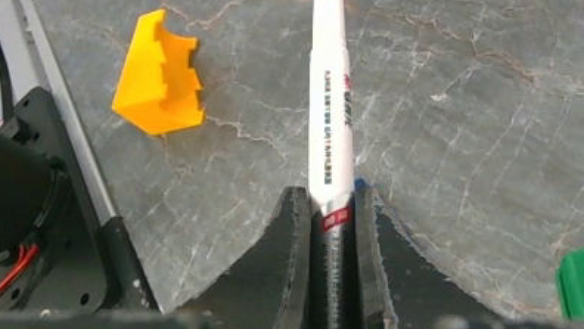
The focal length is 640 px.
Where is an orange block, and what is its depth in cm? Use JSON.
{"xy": [158, 81], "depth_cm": 33.2}
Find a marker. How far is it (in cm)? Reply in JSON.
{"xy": [332, 180], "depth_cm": 14.0}
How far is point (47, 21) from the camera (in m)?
0.498
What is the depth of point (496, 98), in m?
0.263
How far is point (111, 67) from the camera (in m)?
0.418
